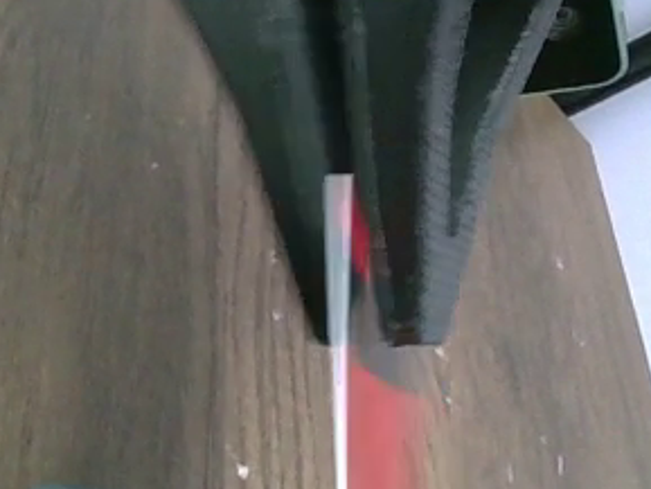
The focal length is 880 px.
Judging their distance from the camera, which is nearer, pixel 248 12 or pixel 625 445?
pixel 248 12

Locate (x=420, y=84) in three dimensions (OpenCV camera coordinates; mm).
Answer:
(11, -19, 104)

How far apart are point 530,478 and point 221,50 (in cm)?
40.1

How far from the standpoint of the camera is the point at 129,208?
0.966 ft

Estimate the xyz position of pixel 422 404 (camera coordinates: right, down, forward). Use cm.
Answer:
(4.4, 7.3, 40.1)

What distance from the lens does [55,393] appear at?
0.790 feet

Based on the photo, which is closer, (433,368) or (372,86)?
(372,86)

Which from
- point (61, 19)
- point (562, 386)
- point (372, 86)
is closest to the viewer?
point (372, 86)

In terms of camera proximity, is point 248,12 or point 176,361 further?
point 176,361

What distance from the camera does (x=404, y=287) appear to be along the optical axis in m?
0.11

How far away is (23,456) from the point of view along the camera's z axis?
8.84 inches

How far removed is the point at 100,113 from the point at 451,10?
0.718 ft

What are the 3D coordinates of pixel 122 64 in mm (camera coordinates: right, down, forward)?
(-74, -66, 323)

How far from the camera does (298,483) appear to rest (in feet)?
1.01

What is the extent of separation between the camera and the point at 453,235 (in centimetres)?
11.7

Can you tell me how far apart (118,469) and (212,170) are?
13.3 cm

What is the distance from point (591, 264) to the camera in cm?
71.3

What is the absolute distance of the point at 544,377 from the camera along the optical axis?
536 millimetres

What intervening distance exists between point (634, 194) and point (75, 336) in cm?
67.4

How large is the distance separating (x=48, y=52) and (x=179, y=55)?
0.230 feet

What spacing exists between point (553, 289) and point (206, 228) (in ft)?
1.16

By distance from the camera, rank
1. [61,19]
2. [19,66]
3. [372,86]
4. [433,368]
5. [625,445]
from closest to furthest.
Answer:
[372,86]
[19,66]
[61,19]
[433,368]
[625,445]

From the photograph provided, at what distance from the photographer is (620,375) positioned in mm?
662
